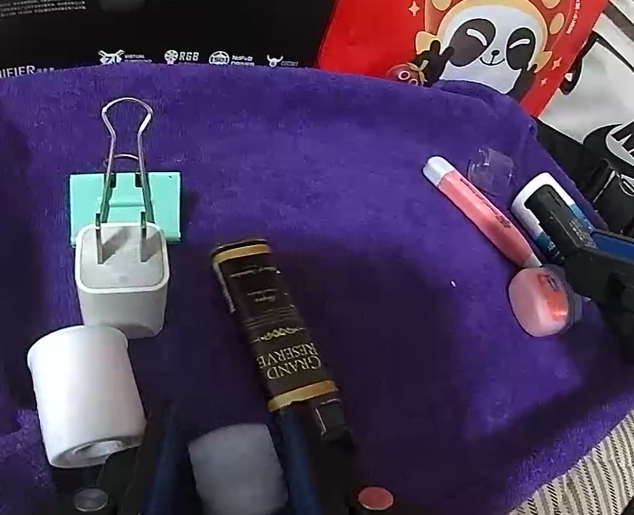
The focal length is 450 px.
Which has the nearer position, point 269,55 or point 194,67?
point 194,67

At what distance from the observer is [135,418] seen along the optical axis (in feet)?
0.32

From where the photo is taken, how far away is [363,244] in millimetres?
196

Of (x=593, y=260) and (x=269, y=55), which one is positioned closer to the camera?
(x=593, y=260)

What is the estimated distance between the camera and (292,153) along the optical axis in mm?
220

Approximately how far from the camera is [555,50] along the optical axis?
0.998ft

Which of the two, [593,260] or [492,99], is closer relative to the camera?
[593,260]

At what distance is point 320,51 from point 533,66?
18.4 cm

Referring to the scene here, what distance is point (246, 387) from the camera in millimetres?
136

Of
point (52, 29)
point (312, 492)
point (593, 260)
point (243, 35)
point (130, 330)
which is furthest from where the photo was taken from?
point (243, 35)

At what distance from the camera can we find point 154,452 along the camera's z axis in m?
0.09

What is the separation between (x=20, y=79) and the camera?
150 millimetres

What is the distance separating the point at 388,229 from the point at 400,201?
0.082ft

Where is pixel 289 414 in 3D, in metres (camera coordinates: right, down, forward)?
(-0.006, 0.040, 0.108)

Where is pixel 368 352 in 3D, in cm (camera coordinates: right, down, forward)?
(1.9, 3.4, 16.1)

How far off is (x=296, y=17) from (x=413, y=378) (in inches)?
8.06

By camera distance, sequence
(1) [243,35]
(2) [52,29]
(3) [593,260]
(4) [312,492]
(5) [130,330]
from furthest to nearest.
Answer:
1. (1) [243,35]
2. (2) [52,29]
3. (3) [593,260]
4. (5) [130,330]
5. (4) [312,492]

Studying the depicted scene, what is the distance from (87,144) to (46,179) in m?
0.03

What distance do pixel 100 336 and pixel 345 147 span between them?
17.2cm

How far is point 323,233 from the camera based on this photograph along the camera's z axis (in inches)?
7.54

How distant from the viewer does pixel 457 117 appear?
273 millimetres

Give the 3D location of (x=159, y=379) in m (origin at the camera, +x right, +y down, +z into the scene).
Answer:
(-0.048, 0.037, 0.127)

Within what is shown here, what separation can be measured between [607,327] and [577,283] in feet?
0.37
